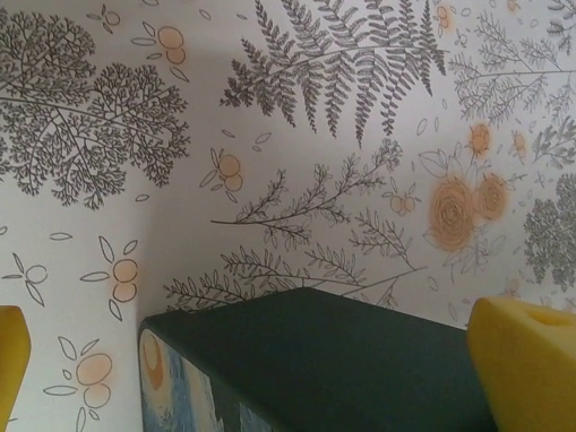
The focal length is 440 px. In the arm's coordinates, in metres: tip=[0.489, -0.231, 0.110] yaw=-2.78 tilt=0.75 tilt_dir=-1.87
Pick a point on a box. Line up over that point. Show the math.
Box: pixel (346, 352)
Going straight down, the gripper lands at: (131, 273)
Error right in the image ~ 0.039 m
Error up in the image ~ -0.016 m
Image right, in the arm's axes = (cos(yaw), sin(yaw)) = (cos(-2.78), sin(-2.78)) = (-0.935, -0.354)
Image up, in the arm's axes = (-sin(yaw), cos(yaw)) = (0.354, -0.935)
Move = error right * image right + error up * image up = 0.039 * (-0.935, -0.354) + (-0.016) * (0.354, -0.935) = (-0.042, 0.001) m
Target = tip + move = (0.489, -0.231) + (-0.042, 0.001) = (0.447, -0.230) m
Length of the move = sqrt((-0.042)**2 + 0.001**2) = 0.042 m
Lined up before the move (within 0.02 m)? 0.042 >= 0.02, so no
